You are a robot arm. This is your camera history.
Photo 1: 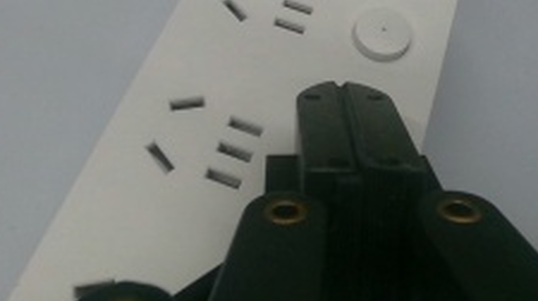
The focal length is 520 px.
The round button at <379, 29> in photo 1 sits 12.5 cm from the camera.
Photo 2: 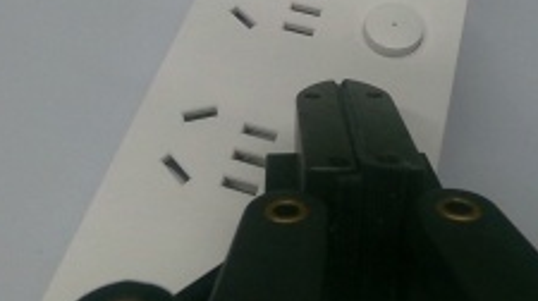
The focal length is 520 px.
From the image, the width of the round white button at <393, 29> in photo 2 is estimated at 1.4 cm.
